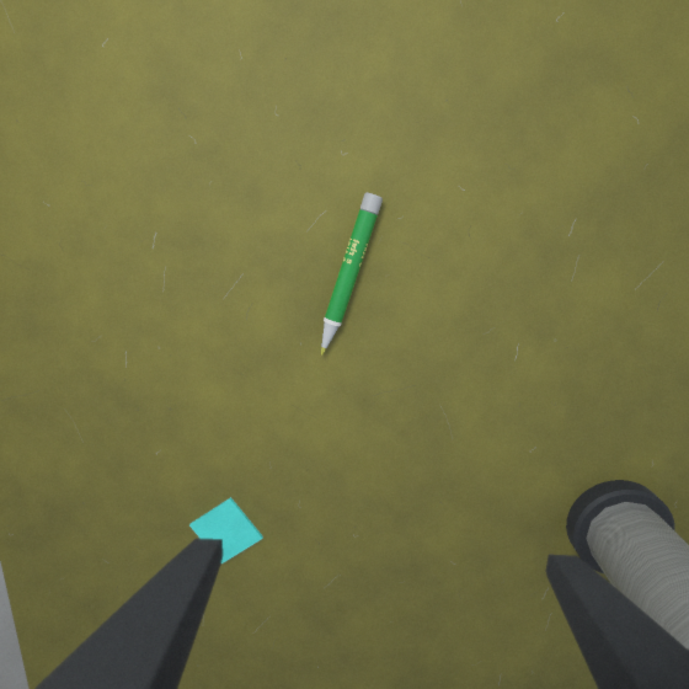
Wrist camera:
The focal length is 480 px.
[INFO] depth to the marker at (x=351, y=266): 15.8 in
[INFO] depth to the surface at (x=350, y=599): 19.5 in
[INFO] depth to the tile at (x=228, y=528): 18.8 in
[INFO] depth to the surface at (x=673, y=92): 14.7 in
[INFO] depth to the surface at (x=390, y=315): 16.7 in
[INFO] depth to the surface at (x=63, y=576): 19.9 in
